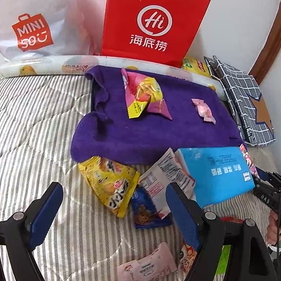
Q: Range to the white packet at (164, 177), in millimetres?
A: 190
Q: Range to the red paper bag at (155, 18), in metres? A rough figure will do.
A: 0.28
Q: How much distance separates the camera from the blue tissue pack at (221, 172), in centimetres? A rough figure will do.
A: 20
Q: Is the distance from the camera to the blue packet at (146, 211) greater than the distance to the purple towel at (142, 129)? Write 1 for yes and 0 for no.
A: 0
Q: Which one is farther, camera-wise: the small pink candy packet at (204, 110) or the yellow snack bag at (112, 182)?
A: small pink candy packet
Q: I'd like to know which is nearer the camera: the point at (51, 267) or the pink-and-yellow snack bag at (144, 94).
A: point at (51, 267)
